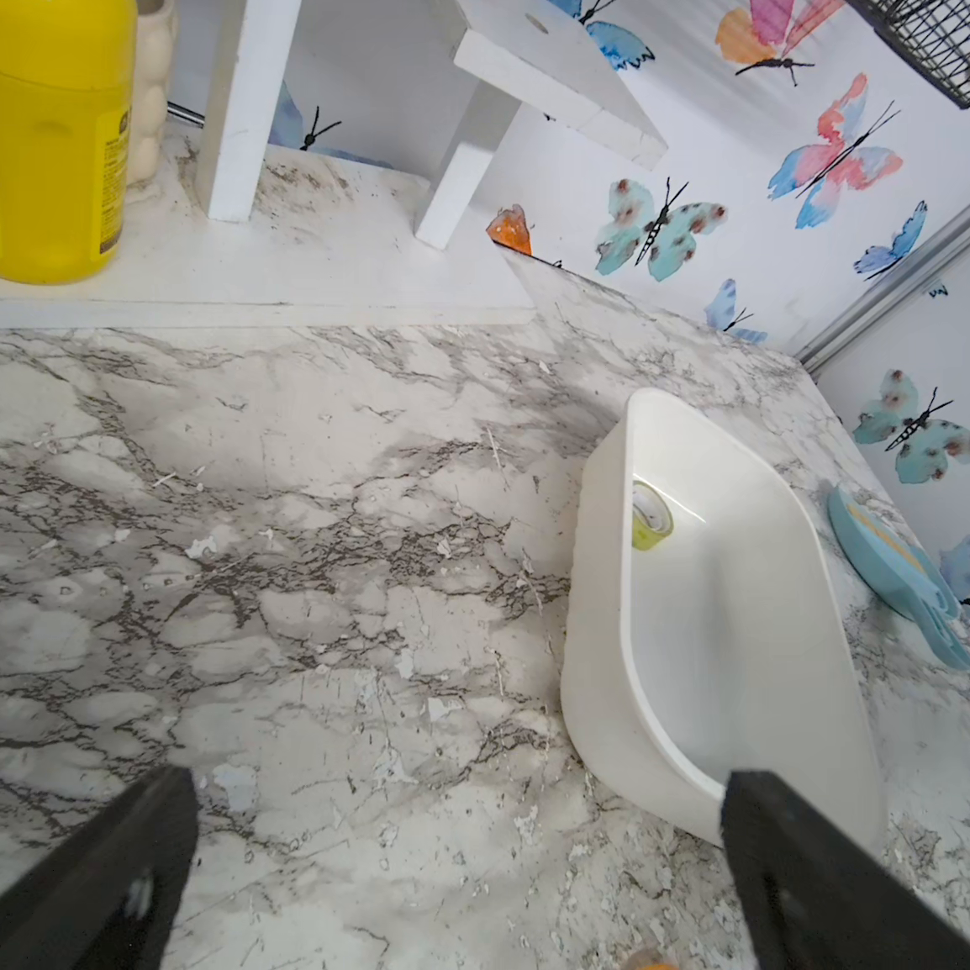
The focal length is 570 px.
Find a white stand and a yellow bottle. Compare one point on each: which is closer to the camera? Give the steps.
White stand: pixel (234, 85), depth ≈ 27.1 cm
Yellow bottle: pixel (10, 39), depth ≈ 17.4 cm
Depths: 17.4 < 27.1
Answer: yellow bottle
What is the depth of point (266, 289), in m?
0.314
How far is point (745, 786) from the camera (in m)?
0.090
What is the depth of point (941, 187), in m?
0.629
